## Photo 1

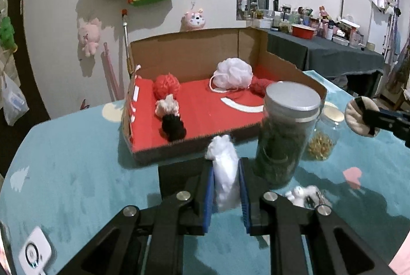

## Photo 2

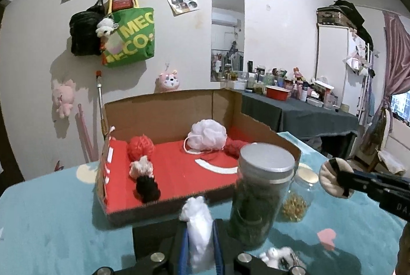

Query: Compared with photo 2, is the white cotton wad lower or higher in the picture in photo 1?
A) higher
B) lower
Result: A
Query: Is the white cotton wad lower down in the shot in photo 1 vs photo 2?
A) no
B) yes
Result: A
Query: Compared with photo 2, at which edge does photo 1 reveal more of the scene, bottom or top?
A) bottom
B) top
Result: A
